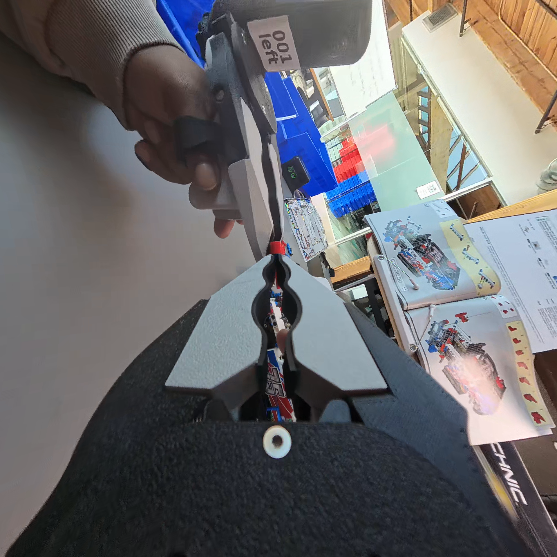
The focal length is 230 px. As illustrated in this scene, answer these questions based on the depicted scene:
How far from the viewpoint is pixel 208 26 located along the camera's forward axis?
0.170 m

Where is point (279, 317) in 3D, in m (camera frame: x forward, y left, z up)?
(0.288, -0.002, -0.048)

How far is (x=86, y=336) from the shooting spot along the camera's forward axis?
0.158 metres

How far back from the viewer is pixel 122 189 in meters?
0.215

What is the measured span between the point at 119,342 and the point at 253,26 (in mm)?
243

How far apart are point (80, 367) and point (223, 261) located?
0.607ft

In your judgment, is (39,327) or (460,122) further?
(460,122)

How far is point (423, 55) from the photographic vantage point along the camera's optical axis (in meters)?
4.287

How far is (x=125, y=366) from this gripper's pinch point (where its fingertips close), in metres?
0.139

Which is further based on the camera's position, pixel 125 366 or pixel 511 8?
pixel 511 8

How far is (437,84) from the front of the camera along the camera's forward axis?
4.033 meters

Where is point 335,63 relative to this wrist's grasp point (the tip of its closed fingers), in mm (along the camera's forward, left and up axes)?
(21, -42, 145)

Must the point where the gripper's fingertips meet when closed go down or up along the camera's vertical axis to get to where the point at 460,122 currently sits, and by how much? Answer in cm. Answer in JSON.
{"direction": "up", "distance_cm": 246.7}

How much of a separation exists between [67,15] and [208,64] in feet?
0.316

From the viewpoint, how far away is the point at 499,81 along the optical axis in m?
3.545

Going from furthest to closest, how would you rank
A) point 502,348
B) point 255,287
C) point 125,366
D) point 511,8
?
point 511,8, point 502,348, point 125,366, point 255,287

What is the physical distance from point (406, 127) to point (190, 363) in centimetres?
555.0

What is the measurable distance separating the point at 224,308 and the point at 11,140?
20.0 centimetres

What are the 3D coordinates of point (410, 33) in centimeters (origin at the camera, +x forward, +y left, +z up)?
(452.3, -255.8, 473.6)

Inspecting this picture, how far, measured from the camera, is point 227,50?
135 millimetres

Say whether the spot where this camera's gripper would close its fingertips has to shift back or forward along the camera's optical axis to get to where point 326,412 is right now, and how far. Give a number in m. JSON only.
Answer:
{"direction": "back", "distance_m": 0.095}

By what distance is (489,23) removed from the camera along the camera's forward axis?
3761 millimetres

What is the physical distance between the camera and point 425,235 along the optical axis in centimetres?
51.9

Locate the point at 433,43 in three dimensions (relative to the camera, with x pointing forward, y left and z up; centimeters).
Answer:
(422.9, -280.6, 425.5)

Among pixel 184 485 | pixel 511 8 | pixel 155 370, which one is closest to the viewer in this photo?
pixel 184 485

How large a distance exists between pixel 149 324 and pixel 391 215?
0.550 meters

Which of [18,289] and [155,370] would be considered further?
[18,289]
